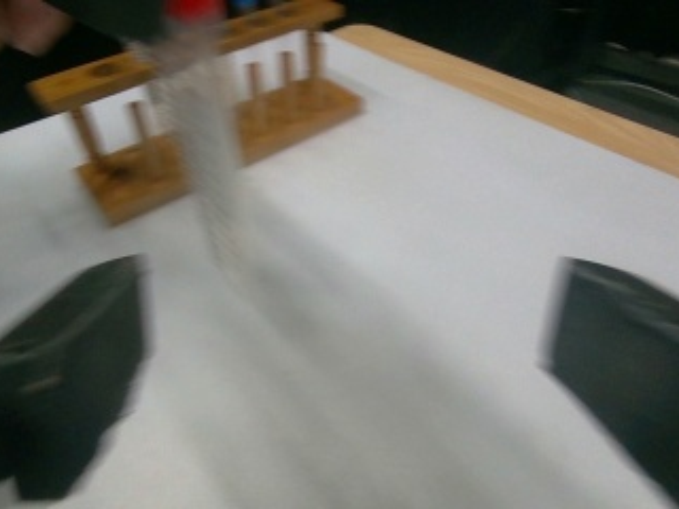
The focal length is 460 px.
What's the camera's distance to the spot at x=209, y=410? 22.2 cm
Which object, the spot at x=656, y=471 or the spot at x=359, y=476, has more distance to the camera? the spot at x=359, y=476
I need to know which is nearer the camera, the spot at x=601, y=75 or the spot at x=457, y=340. the spot at x=457, y=340
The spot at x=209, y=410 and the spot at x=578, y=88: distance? 186.5 cm
